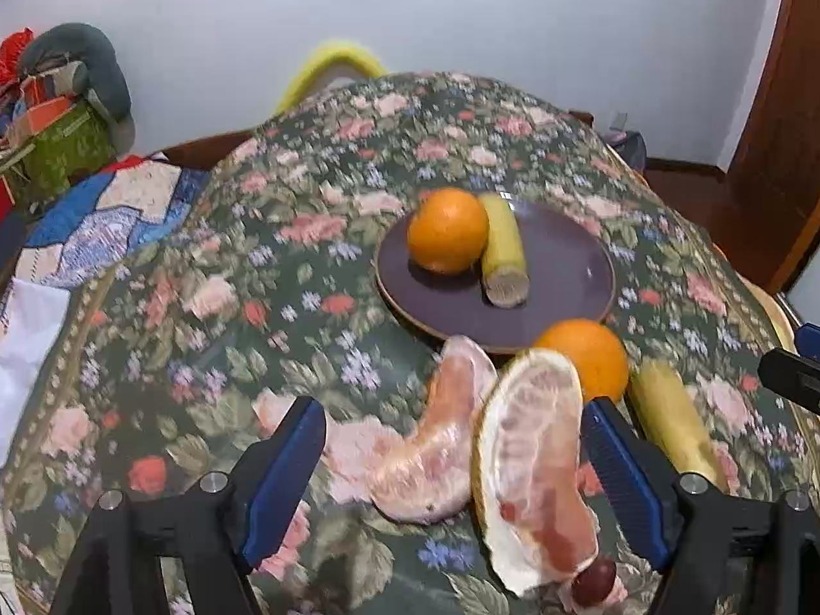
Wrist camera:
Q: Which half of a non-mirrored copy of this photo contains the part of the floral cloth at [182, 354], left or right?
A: Left
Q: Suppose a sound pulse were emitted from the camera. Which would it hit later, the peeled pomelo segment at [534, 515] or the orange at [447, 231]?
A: The orange
